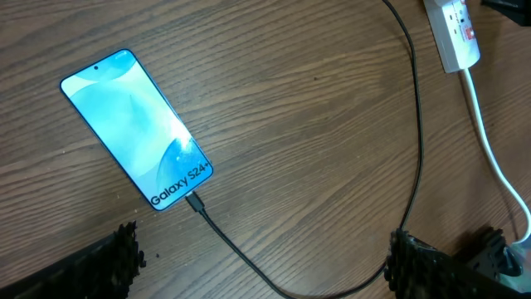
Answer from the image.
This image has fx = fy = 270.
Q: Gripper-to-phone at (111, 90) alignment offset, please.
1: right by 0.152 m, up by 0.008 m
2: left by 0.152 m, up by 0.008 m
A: 2
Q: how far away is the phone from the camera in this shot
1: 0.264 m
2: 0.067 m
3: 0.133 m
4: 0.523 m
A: 1
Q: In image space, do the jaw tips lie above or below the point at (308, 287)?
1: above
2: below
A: 1
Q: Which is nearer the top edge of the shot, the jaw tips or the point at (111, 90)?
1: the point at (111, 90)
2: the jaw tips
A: 1
